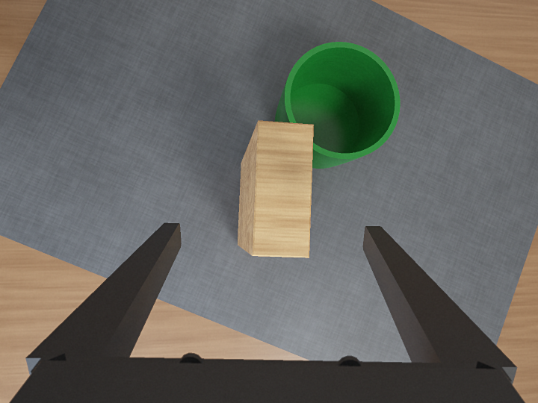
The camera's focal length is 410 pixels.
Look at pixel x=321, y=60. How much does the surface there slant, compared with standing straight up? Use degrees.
~2 degrees
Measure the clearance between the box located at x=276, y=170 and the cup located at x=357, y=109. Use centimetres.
~1.2cm
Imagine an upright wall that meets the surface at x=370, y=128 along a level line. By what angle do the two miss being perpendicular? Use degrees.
~87 degrees
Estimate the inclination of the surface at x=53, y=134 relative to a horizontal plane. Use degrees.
~0 degrees
